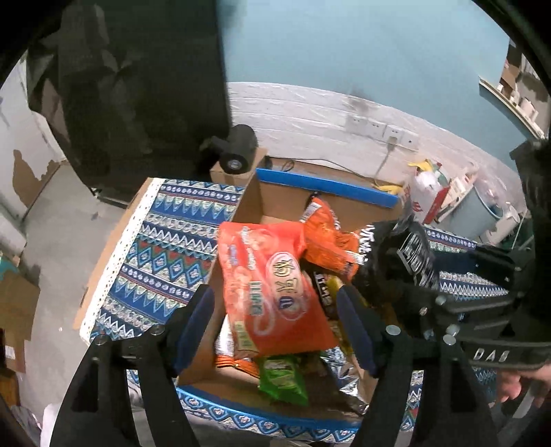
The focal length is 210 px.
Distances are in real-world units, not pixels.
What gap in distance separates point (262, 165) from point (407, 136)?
66.4 cm

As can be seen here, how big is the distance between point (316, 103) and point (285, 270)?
758mm

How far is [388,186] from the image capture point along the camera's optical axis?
92.1 centimetres

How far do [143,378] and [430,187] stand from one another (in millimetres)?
886

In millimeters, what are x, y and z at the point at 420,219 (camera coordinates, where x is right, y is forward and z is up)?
(640, 766, 53)

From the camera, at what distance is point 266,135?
2.932 ft

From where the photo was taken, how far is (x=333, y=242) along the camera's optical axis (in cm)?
22.2

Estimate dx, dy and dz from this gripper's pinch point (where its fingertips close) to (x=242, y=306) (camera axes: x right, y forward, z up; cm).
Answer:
(-3.0, 6.2, -3.7)

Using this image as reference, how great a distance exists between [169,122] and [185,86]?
12.7 centimetres

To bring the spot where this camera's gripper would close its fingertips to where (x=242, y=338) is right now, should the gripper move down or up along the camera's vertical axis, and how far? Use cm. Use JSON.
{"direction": "down", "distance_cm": 6.6}

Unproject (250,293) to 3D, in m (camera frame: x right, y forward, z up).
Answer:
(-0.023, 0.198, -0.060)

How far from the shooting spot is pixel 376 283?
183 millimetres

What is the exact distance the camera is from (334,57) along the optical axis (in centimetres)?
53.1

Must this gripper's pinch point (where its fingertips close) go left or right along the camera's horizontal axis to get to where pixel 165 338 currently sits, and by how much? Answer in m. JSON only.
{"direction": "left", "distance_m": 0.045}

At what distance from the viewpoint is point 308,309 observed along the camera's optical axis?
192mm

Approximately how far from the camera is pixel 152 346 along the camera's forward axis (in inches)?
2.52

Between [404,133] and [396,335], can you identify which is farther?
[404,133]

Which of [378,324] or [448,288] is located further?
[448,288]

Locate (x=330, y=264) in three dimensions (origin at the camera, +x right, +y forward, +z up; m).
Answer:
(0.063, 0.230, -0.037)

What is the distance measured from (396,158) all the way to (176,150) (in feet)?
2.921

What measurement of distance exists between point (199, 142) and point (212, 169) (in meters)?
0.153

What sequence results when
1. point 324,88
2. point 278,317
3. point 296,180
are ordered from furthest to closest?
1. point 324,88
2. point 296,180
3. point 278,317

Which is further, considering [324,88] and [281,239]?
[324,88]

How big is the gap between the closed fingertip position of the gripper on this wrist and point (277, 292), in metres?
0.072

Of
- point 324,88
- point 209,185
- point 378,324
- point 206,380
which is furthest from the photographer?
point 324,88

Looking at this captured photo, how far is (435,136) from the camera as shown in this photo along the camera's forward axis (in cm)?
63.3

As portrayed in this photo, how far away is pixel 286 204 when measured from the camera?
0.349 metres
